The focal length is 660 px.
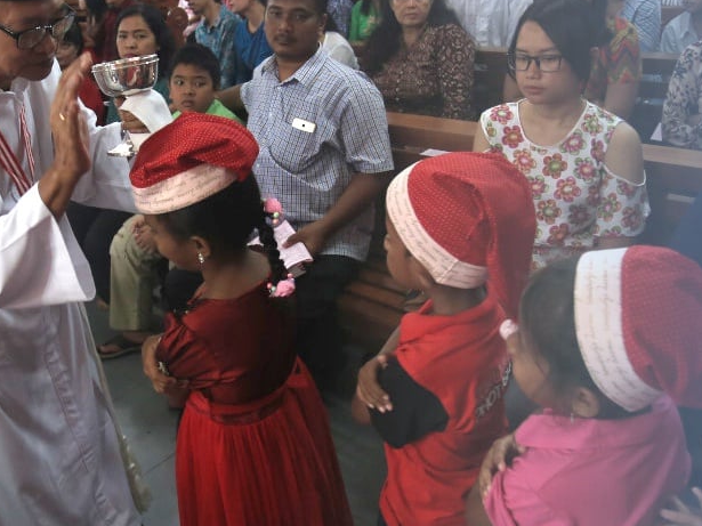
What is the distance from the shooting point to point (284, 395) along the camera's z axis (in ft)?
3.76

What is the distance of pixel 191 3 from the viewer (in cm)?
366

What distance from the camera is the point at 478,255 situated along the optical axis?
0.68 metres

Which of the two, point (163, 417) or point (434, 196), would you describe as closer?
point (434, 196)

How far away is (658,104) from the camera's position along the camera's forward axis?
0.66m

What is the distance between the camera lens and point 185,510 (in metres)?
1.21

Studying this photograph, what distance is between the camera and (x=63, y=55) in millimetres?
2741

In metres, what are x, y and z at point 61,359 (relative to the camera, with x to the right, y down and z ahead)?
(-0.65, 0.22, 1.39)

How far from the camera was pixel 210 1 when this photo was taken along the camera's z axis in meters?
3.65

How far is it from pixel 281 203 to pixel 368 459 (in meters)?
0.42

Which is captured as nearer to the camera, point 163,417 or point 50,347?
point 50,347

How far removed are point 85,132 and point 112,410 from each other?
91cm

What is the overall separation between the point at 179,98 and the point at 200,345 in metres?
1.06

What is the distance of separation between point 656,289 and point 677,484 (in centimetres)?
19

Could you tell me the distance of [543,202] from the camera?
68cm

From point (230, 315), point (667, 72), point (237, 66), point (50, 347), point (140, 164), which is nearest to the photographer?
point (667, 72)

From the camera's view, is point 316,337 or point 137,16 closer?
point 316,337

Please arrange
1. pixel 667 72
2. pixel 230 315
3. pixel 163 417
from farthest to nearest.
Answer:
pixel 163 417 → pixel 230 315 → pixel 667 72

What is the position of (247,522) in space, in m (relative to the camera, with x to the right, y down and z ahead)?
(-0.18, 0.44, 1.13)

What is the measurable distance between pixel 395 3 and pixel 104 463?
4.01ft

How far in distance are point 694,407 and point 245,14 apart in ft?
10.3

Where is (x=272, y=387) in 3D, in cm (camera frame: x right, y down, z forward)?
(-14, 21, 113)

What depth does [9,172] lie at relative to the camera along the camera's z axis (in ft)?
3.98
